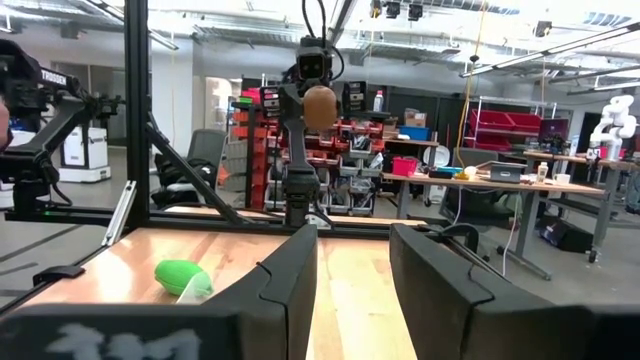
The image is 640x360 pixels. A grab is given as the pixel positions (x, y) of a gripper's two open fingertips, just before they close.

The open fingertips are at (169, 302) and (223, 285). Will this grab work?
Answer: Yes

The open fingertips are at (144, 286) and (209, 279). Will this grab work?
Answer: Yes

